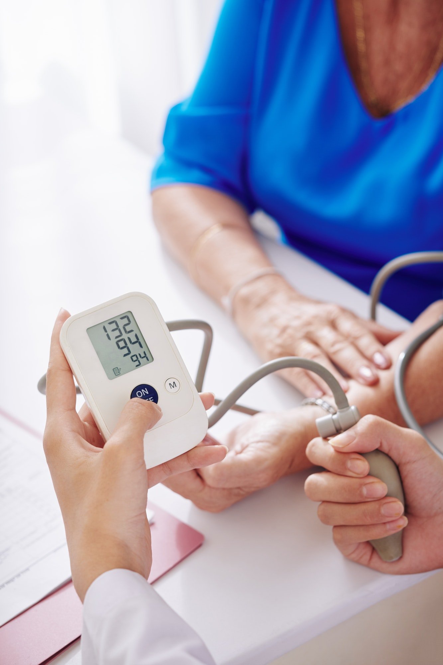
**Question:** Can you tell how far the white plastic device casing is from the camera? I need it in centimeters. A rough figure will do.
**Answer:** 60

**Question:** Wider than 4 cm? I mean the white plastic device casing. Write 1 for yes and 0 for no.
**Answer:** 1

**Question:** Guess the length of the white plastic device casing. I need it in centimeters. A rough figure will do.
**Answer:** 12

